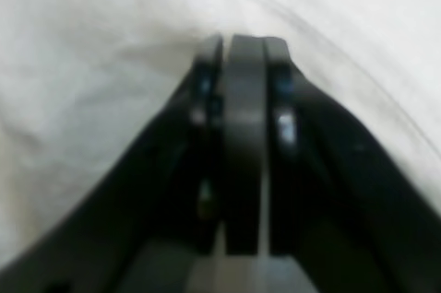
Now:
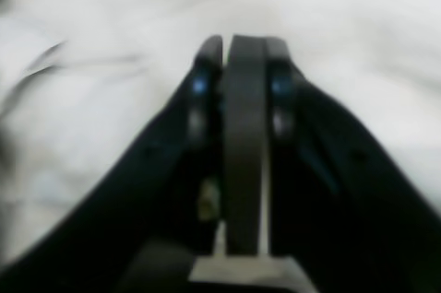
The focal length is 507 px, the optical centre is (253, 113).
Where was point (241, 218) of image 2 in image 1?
on the gripper
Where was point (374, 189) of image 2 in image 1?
on the gripper
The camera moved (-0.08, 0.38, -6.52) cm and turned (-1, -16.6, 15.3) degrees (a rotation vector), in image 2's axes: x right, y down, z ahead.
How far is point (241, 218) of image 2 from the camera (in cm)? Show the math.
Same point in image 1: it moves with the camera, so can't triangulate
Depth by eye ≈ 9.4 cm
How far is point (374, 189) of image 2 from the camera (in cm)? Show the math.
Same point in image 1: it moves with the camera, so can't triangulate
Depth by eye ≈ 7.5 cm
